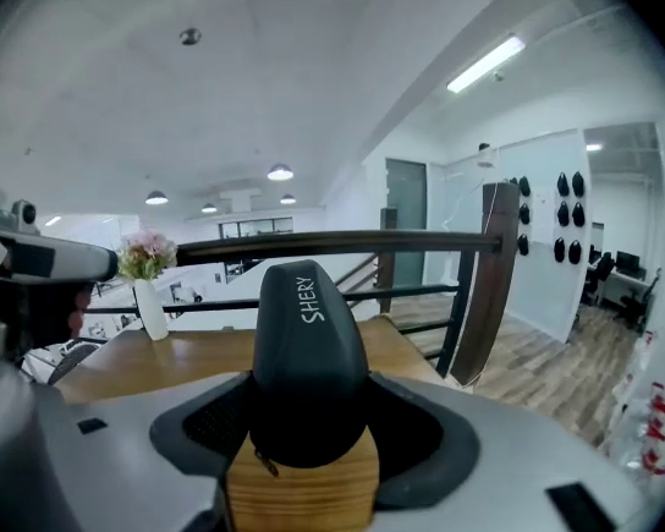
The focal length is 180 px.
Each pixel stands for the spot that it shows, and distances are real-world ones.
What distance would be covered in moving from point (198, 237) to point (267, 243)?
747.4 centimetres

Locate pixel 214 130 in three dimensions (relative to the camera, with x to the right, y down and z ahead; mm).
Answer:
(-2233, -2753, 2795)

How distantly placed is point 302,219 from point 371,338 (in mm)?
6998

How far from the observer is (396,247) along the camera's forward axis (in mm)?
651

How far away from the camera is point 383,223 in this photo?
82.52 inches

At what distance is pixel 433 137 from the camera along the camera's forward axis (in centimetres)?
297.9

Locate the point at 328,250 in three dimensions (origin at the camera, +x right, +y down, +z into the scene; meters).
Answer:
(-0.014, -0.052, 0.607)

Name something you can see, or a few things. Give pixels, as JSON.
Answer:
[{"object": "black case", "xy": [311, 356]}]

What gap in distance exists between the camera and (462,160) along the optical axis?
2.735 m

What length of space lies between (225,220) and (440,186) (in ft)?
22.071

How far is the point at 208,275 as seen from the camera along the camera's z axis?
6.561 meters

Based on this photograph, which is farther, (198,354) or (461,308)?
(461,308)

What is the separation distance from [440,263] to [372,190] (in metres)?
1.933

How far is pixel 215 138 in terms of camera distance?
3.062 meters

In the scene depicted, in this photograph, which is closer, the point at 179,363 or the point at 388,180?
the point at 179,363

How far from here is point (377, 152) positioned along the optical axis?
296.6cm

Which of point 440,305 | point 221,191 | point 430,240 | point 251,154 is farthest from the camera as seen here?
point 221,191

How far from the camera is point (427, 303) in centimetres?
268.0
